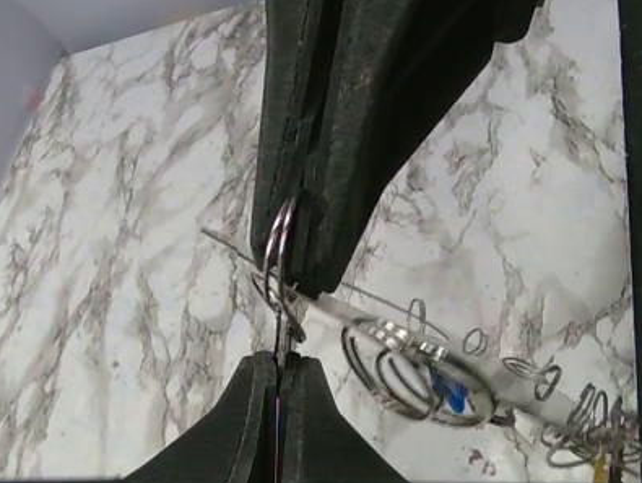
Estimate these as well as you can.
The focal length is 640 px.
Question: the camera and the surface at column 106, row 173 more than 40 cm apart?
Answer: Yes.

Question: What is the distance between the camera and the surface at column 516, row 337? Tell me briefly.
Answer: The camera is 42.0 cm from the surface at column 516, row 337.

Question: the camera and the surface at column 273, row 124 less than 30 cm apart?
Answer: Yes.

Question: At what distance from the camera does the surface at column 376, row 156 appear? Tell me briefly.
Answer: Roughly 12.5 cm from the viewpoint.

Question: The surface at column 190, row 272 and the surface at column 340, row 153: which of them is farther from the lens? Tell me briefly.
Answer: I think the surface at column 190, row 272.

